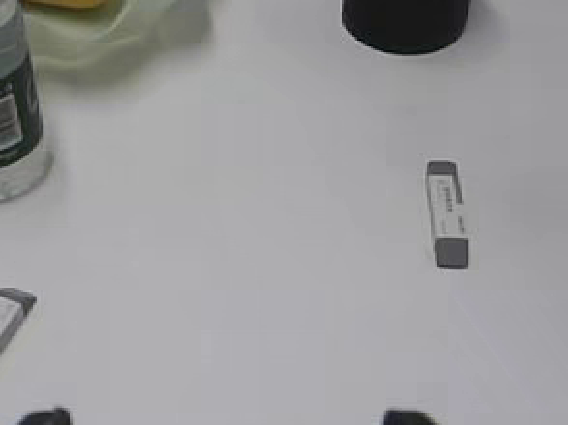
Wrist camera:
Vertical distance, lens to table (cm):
35.6
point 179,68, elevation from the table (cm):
0.0
